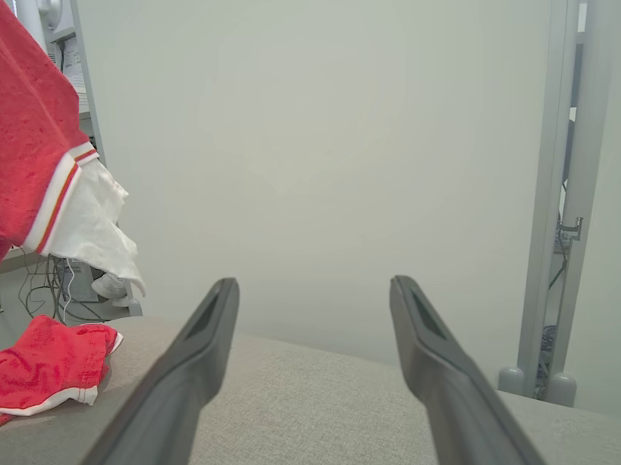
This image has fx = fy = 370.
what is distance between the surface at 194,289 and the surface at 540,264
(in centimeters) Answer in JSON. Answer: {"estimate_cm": 73.1}
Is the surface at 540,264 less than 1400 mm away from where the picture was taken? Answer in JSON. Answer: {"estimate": true}
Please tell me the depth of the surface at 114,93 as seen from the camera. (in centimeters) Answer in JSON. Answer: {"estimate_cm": 90.3}
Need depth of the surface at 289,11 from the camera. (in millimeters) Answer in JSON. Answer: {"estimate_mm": 669}
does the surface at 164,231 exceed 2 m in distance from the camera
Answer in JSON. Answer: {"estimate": false}
